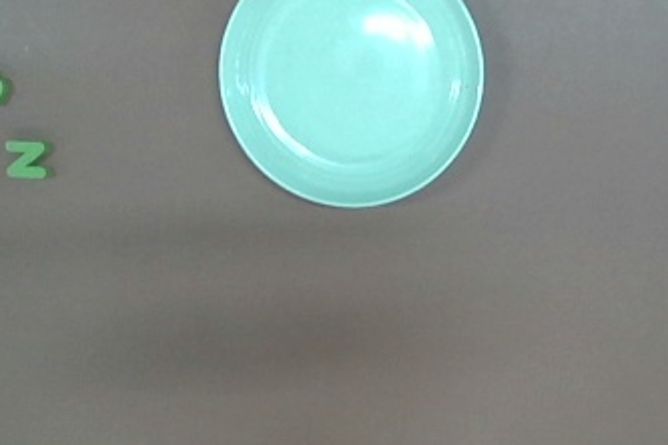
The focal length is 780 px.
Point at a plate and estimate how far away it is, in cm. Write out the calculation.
Pixel: (354, 63)
Edges: (219, 74), (482, 74)
Apparent size = 482 − 219 = 263 px
Real size ≈ 19.7 cm
Distance = focal length × real size ÷ apparent size = 780 × 19.7 ÷ 263 = 58.4 cm
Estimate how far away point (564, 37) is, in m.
0.596
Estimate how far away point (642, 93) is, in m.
0.602
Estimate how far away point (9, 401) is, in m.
0.660
